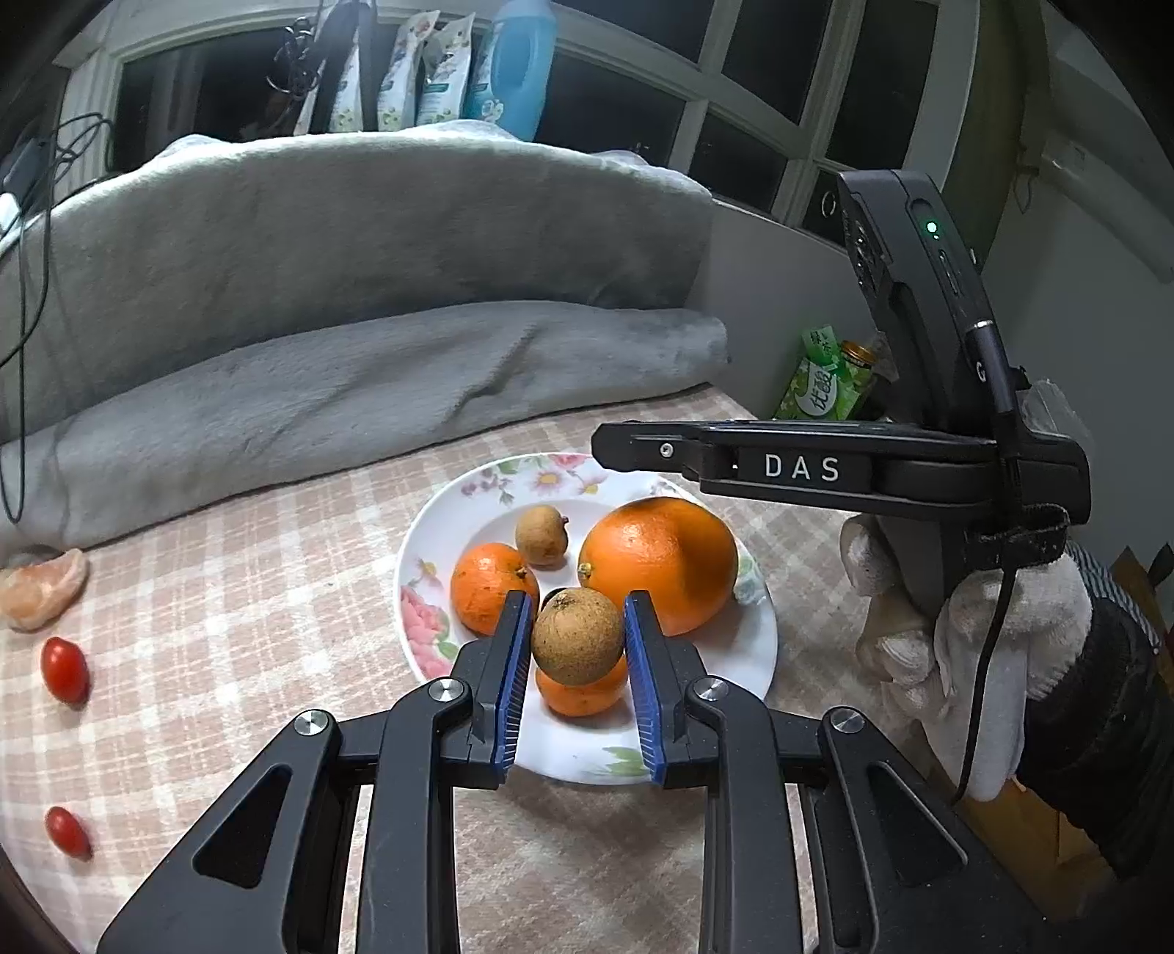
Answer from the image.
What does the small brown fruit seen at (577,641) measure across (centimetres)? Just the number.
2.4
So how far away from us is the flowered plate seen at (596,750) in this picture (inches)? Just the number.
5.8
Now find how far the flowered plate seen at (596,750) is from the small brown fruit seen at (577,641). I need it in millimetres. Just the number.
71
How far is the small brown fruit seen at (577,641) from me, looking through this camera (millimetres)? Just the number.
109
